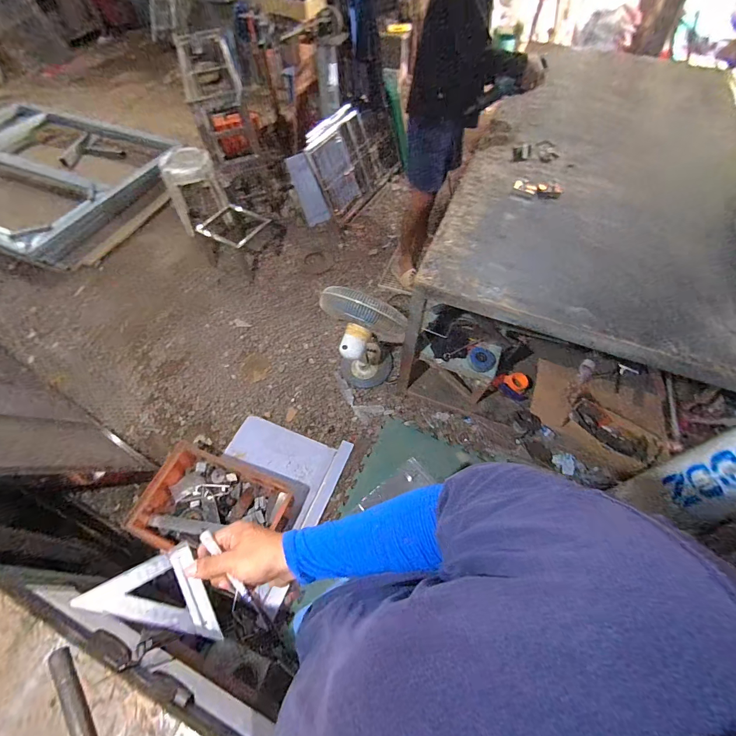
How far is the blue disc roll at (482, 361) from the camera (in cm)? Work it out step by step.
Edge pixels: (468, 358), (496, 358)
True span ≈ 11.8 cm
Span in pixels = 496 - 468 = 28 px
Focal length ≈ 350 px
Depth = focal length · true span / span in pixels = 350 · 11.8 / 28 = 147.5 cm
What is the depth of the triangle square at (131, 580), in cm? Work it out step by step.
Edge pixels: (69, 603), (211, 603)
True span ≈ 18.1 cm
Span in pixels = 211 - 69 = 142 px
Depth = focal length · true span / span in pixels = 350 · 18.1 / 142 = 44.6 cm
